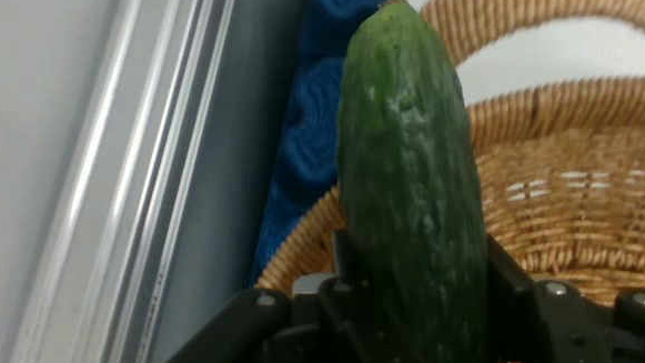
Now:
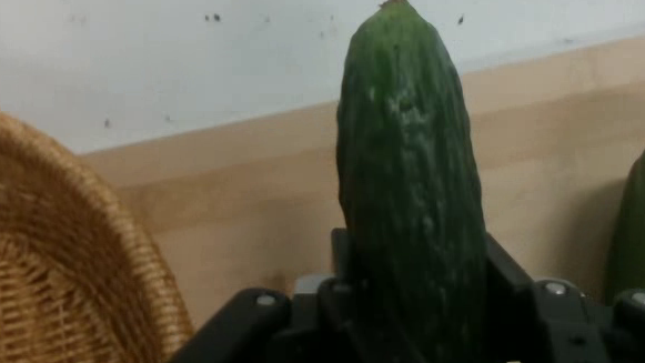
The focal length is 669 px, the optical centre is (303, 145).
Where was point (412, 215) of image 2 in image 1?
moved
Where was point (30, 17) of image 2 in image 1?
[589, 28]
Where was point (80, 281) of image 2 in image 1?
out of view
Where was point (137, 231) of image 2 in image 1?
out of view
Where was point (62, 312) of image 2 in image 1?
out of view
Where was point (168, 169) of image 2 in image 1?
out of view
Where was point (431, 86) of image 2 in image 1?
moved
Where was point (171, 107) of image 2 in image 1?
out of view
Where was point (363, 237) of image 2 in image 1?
moved
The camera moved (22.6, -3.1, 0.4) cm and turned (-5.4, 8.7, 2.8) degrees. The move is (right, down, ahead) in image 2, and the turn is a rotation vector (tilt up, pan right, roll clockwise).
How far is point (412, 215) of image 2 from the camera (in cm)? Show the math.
Match in image 1: it moved, so can't triangulate
Depth ≈ 13.9 cm
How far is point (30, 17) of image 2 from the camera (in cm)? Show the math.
Match in image 1: (589, 28)
Lens distortion: small
Without the rotation = (589, 28) rotated by (5.4, -8.7, -2.8) degrees = (473, -42)
Disparity in x = 473 - 30 = 443 px
Pixels from centre = 473 - 303 = 170 px
Depth = (focal length × move right - pixels from centre × move ahead) / disparity = (669 × 22.6 - 170 × 0.4) / 443 = (15119.4 - 68) / 443 = 15051.4 / 443 = 34.0 cm
